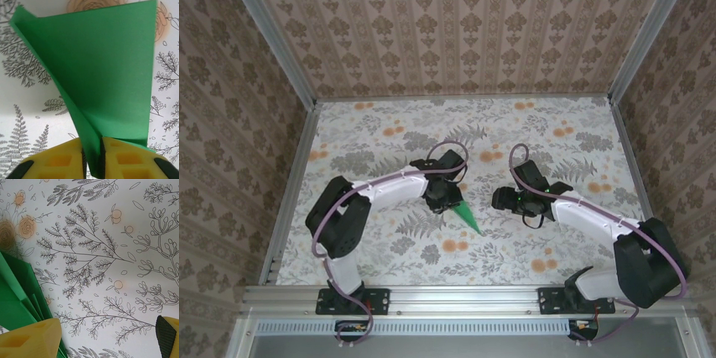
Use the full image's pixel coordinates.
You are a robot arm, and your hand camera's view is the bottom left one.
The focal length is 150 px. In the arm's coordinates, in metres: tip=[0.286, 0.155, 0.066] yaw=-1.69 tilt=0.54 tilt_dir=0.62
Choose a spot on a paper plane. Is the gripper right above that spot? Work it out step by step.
Paper plane: at (9, 294)
Spot straight below the gripper: (129, 301)
Gap right in the picture ~ -0.129 m
Gap up in the picture ~ 0.005 m
Picture right, in the arm's axes = (cos(yaw), sin(yaw)) = (cos(-1.69), sin(-1.69)) = (-0.119, -0.993)
Picture up, in the arm's axes = (-sin(yaw), cos(yaw)) = (0.993, -0.119)
Move = gap right * picture right + gap up * picture up = -0.129 * (-0.119, -0.993) + 0.005 * (0.993, -0.119) = (0.020, 0.128) m
New position = tip + move = (0.286, 0.155) + (0.020, 0.128) = (0.306, 0.283) m
Distance to move = sqrt(0.020**2 + 0.128**2) = 0.130 m
Lined up (within 0.02 m)? 0.130 >= 0.02, so no
